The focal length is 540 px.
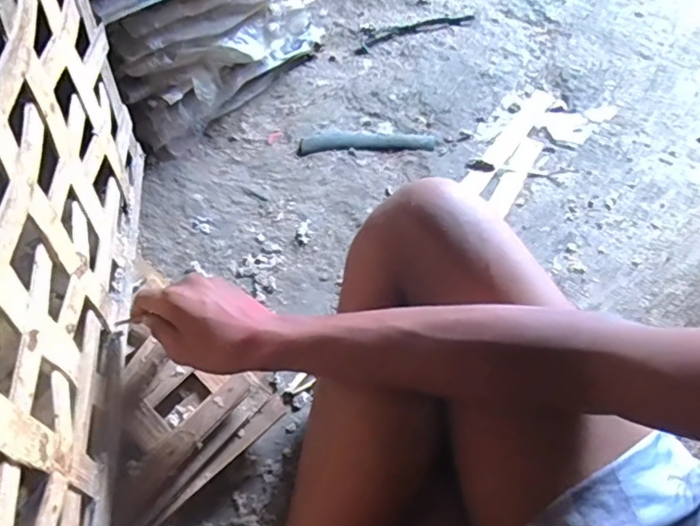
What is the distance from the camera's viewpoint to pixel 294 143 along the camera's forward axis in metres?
0.811

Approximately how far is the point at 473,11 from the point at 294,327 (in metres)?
0.827

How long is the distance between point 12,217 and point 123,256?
226mm

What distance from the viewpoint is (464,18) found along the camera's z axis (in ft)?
3.278

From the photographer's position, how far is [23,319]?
0.341 m

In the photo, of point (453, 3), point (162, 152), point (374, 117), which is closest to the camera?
point (162, 152)

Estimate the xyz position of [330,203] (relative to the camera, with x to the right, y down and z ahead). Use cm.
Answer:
(-2.7, -8.2, 74.7)

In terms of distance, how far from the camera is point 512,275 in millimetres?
425

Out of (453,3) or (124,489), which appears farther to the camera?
(453,3)

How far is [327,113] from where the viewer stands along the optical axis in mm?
844

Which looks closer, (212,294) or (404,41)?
(212,294)

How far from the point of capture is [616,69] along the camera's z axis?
3.004ft

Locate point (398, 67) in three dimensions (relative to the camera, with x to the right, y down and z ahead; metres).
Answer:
(0.083, -0.330, 0.912)

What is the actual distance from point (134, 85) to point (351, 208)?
0.314 metres

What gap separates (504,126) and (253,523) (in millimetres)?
644

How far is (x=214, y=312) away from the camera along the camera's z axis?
448 mm

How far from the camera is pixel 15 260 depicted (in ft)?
1.099

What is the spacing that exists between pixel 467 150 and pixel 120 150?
1.561ft

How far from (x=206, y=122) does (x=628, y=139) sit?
2.082 feet

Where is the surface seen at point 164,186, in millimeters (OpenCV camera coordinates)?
(-253, -104, 743)

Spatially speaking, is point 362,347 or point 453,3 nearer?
point 362,347

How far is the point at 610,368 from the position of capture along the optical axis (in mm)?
320

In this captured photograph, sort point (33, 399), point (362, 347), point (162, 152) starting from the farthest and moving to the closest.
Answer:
point (162, 152), point (362, 347), point (33, 399)
